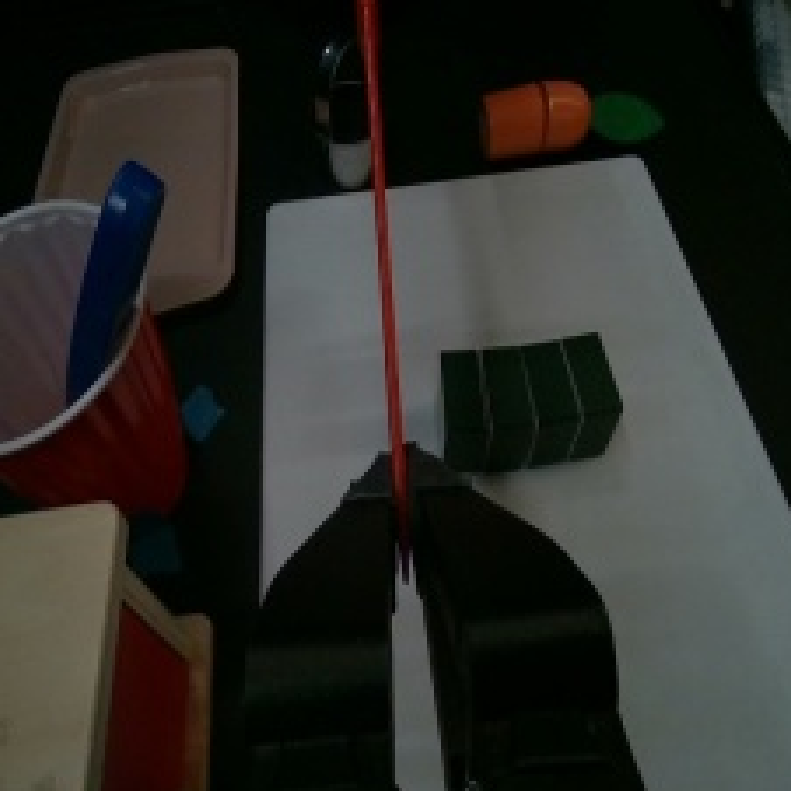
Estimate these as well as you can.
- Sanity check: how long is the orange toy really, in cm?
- 7.6 cm
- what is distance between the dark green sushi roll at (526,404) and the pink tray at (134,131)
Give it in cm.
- 35.8 cm
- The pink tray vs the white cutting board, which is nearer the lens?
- The white cutting board
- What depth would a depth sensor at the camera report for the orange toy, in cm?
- 37.4 cm
